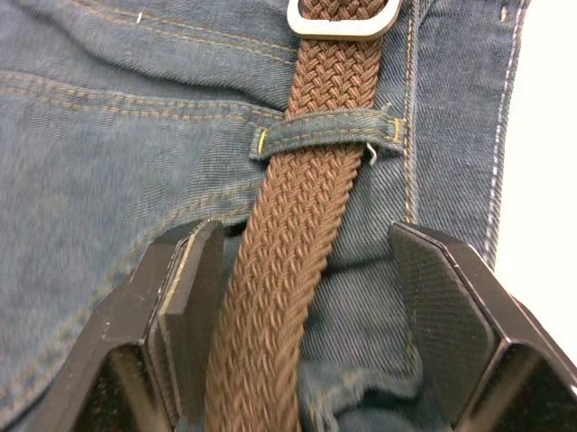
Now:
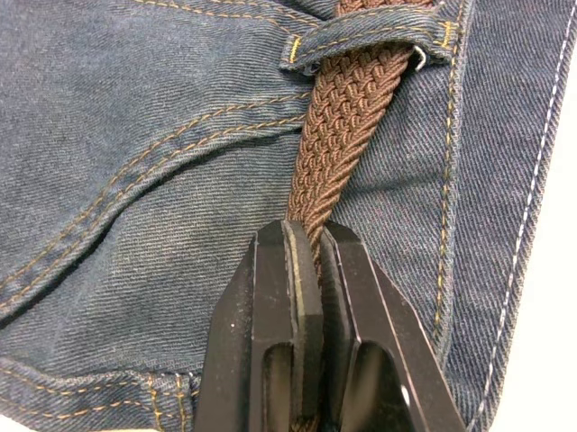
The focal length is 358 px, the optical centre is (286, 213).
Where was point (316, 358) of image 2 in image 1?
on the gripper
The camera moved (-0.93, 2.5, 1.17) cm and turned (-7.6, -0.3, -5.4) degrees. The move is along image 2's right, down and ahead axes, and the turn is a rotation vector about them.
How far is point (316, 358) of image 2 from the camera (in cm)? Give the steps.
Match in image 1: it moves with the camera, so can't triangulate
Depth by eye ≈ 6.4 cm
